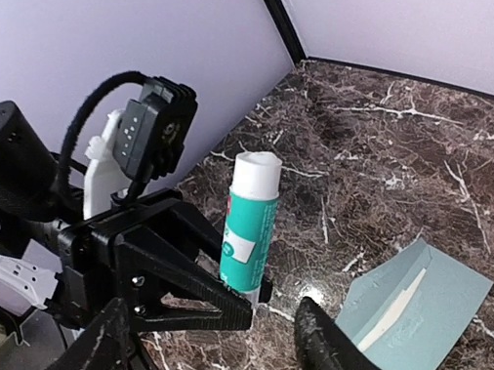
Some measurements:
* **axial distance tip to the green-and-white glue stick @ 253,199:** 0.058 meters
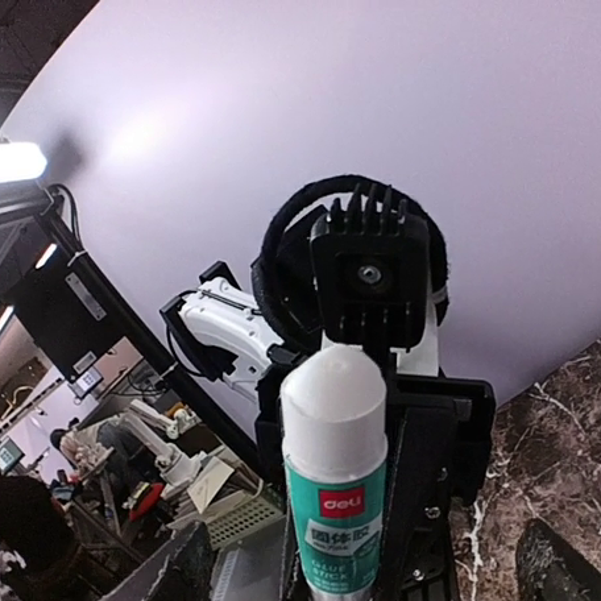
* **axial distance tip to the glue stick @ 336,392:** 0.010 meters
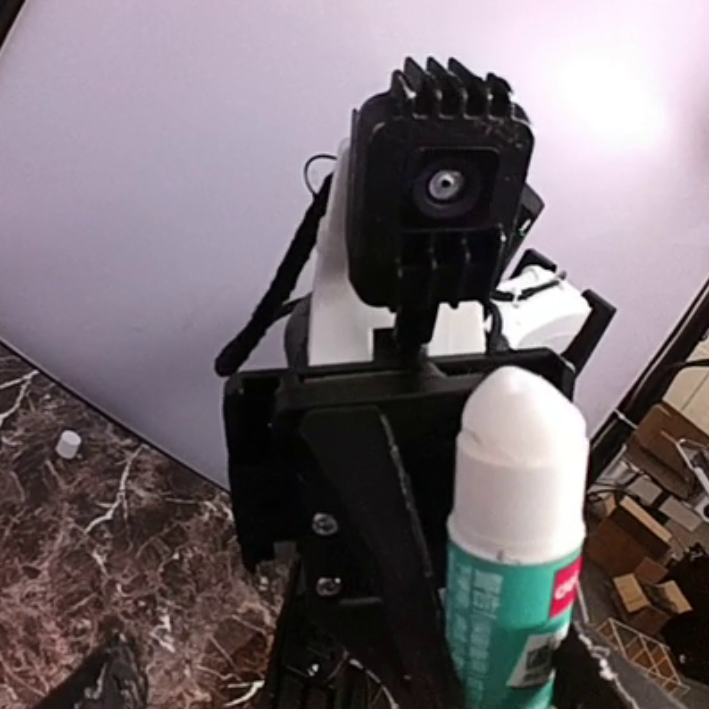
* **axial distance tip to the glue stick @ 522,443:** 0.010 meters
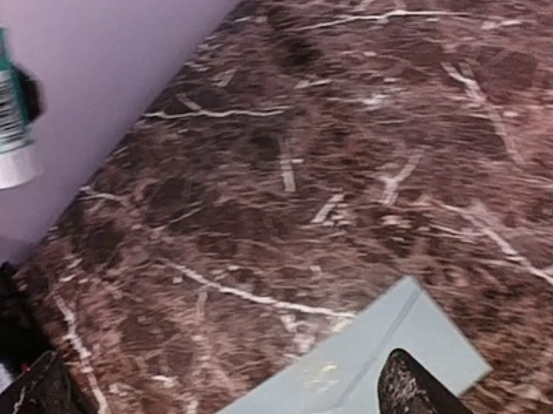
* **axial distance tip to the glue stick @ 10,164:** 0.096 meters
